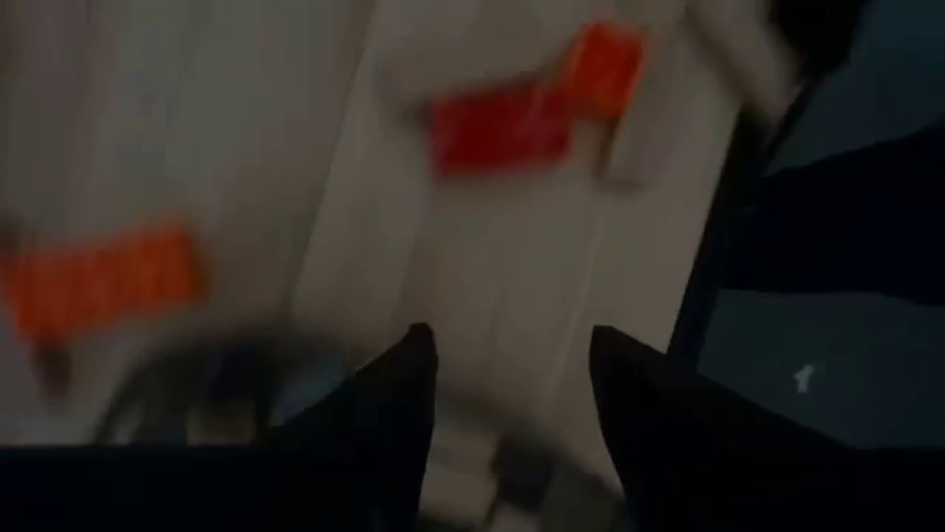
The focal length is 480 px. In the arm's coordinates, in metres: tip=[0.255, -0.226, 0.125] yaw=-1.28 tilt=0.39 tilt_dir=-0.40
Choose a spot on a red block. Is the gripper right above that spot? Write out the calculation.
Red block: pixel (499, 130)
Going straight down, the gripper lands at: (431, 297)
Error right in the picture ≈ 0.026 m
Error up in the picture ≈ 0.075 m
Picture right, in the arm's axes = (cos(yaw), sin(yaw)) = (cos(-1.28), sin(-1.28)) = (0.287, -0.958)
Picture up, in the arm's axes = (-sin(yaw), cos(yaw)) = (0.958, 0.287)
Move = error right × picture right + error up × picture up = 0.026 × (0.287, -0.958) + 0.075 × (0.958, 0.287) = (0.079, -0.003) m
New position = tip + move = (0.255, -0.226) + (0.079, -0.003) = (0.334, -0.229) m
Length of the move = √(0.079² + (-0.003)²) = 0.079 m
Lined up (within 0.02 m)? 0.079 ≥ 0.02, so no
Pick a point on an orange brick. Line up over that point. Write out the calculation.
Orange brick: pixel (598, 76)
Going straight down, the gripper lands at: (431, 297)
Error right in the picture ≈ 0.073 m
Error up in the picture ≈ 0.100 m
Picture right, in the arm's axes = (cos(yaw), sin(yaw)) = (cos(-1.28), sin(-1.28)) = (0.287, -0.958)
Picture up, in the arm's axes = (-sin(yaw), cos(yaw)) = (0.958, 0.287)
Move = error right × picture right + error up × picture up = 0.073 × (0.287, -0.958) + 0.100 × (0.958, 0.287) = (0.117, -0.041) m
New position = tip + move = (0.255, -0.226) + (0.117, -0.041) = (0.372, -0.267) m
Length of the move = √(0.117² + (-0.041)²) = 0.124 m
Lined up before moving (within 0.02 m)? 0.124 ≥ 0.02, so no
